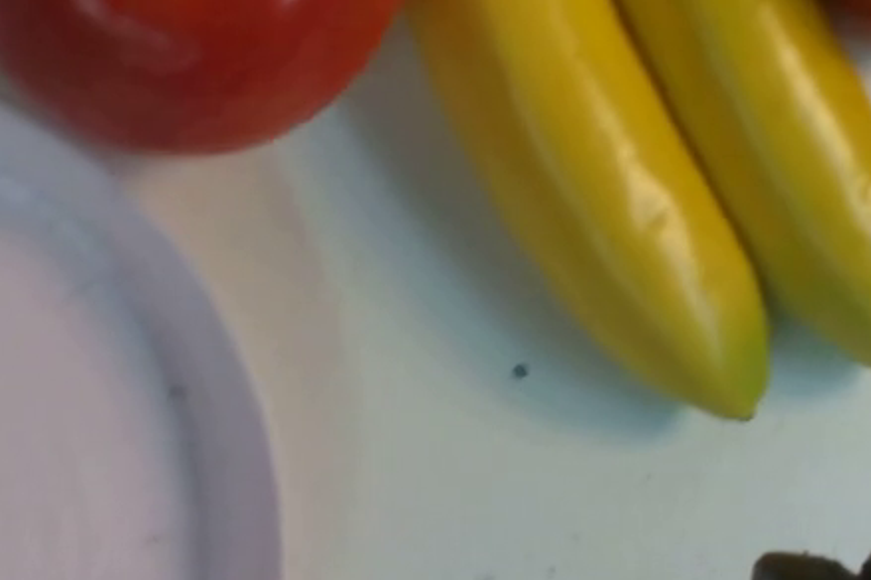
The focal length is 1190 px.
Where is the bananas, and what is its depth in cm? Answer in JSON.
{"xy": [655, 199], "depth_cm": 23.1}
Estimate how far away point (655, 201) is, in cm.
23.1
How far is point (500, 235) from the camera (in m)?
0.265
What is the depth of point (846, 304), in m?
0.244
